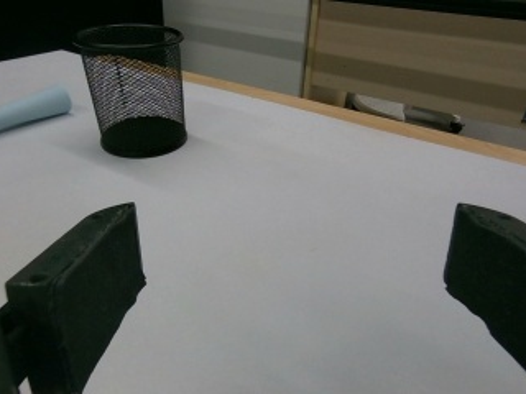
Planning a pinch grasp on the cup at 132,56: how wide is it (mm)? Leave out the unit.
76

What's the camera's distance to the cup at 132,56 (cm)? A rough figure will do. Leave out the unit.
28

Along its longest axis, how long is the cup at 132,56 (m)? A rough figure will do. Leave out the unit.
0.13

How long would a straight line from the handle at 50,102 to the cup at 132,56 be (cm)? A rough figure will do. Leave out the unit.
16

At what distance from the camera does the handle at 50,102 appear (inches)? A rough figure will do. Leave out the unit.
15

